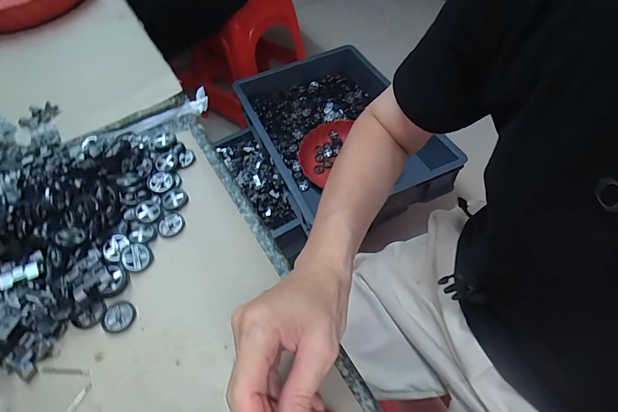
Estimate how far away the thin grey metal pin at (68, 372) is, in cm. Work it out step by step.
Opposite edges: (41, 369), (89, 373)
Real size: about 3.9 cm
Size in the image = sqrt((89 - 41)^2 + (373 - 369)^2) = 48 px
Focal length: about 370 px
Distance = focal length * real size / size in the image = 370 * 3.9 / 48 = 30.1 cm
